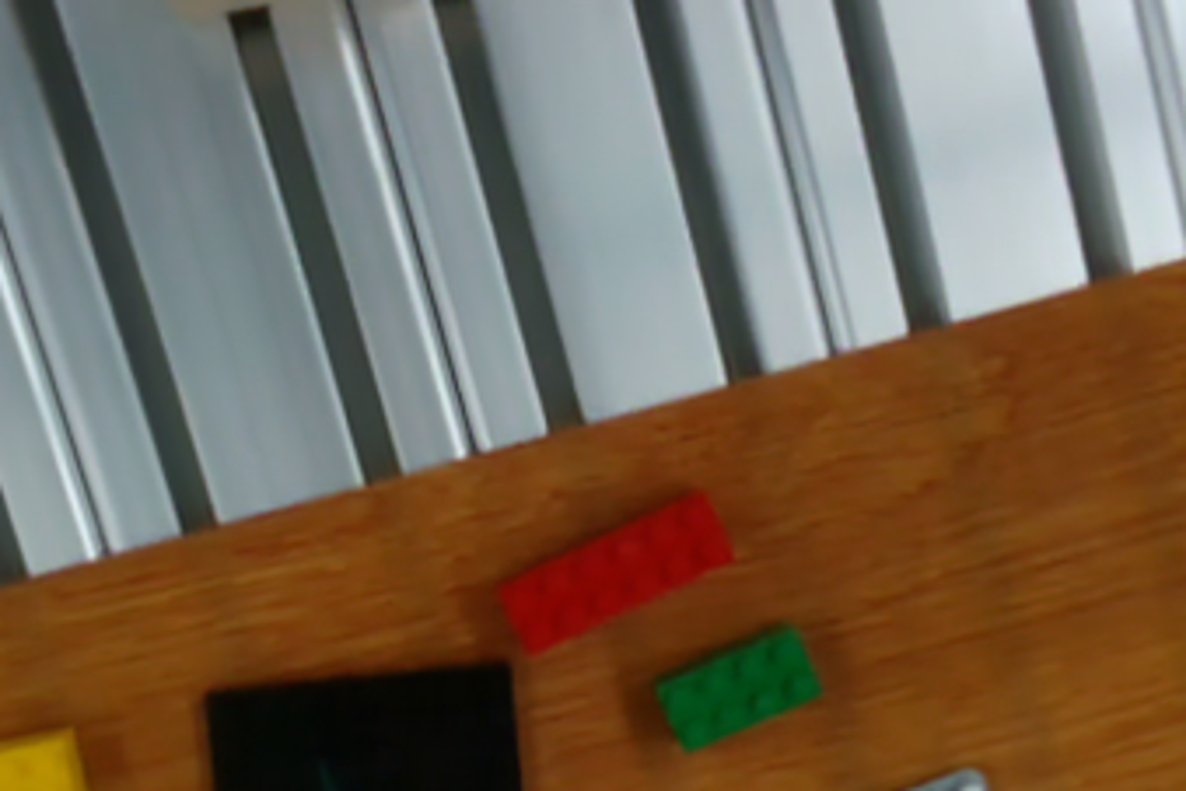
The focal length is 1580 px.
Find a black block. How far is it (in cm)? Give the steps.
Position in the image: (383, 747)
Edges: (215, 766), (515, 734)
Size in pixels = sqrt((515 - 215)^2 + (766 - 734)^2) = 302 px
True size: about 6.3 cm
Depth = focal length * true size / size in pixels = 1580 * 6.3 / 302 = 33.0 cm
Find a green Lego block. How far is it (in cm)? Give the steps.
Position in the image: (753, 680)
Edges: (671, 717), (806, 659)
Size in pixels = sqrt((806 - 671)^2 + (717 - 659)^2) = 147 px
True size: about 3.1 cm
Depth = focal length * true size / size in pixels = 1580 * 3.1 / 147 = 33.3 cm
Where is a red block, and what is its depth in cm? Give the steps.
Position in the image: (662, 551)
Edges: (511, 623), (719, 523)
Size in pixels = sqrt((719 - 511)^2 + (623 - 523)^2) = 231 px
True size: about 4.8 cm
Depth = focal length * true size / size in pixels = 1580 * 4.8 / 231 = 32.8 cm
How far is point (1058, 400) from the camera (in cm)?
33.8
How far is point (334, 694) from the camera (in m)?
0.329
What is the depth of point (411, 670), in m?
0.330
